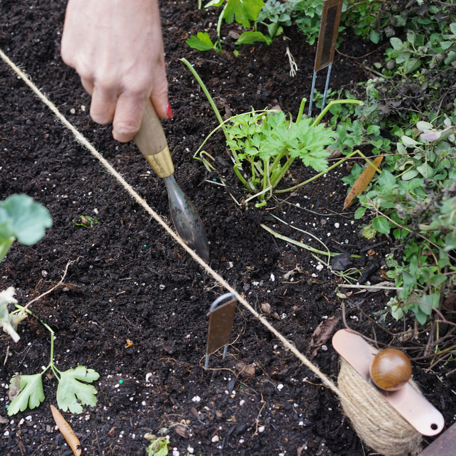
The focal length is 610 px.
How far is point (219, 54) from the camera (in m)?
0.718
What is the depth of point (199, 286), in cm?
58.9
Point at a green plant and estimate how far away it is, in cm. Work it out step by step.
Location: (66, 387)
Edges: (9, 388), (98, 377)
Apparent span = sqrt((98 - 9)^2 + (388 - 377)^2) = 90 px
Actual span: about 7.8 cm
Depth = focal length * actual span / apparent span = 610 * 7.8 / 90 = 52.9 cm
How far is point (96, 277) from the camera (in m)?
0.599
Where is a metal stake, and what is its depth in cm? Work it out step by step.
Location: (220, 324)
Edges: (206, 368), (228, 293)
Apparent span = sqrt((228 - 206)^2 + (368 - 293)^2) = 78 px
Actual span: about 6.1 cm
Depth = focal length * actual span / apparent span = 610 * 6.1 / 78 = 47.7 cm
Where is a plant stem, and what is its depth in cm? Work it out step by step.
Location: (317, 175)
Edges: (274, 192), (359, 151)
Apparent span = sqrt((359 - 274)^2 + (192 - 151)^2) = 94 px
Actual span: about 9.3 cm
Depth = focal length * actual span / apparent span = 610 * 9.3 / 94 = 60.4 cm
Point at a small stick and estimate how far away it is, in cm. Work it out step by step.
Location: (51, 289)
Edges: (19, 314), (82, 257)
Apparent span = sqrt((82 - 19)^2 + (314 - 257)^2) = 85 px
Actual span: about 7.6 cm
Depth = focal length * actual span / apparent span = 610 * 7.6 / 85 = 54.5 cm
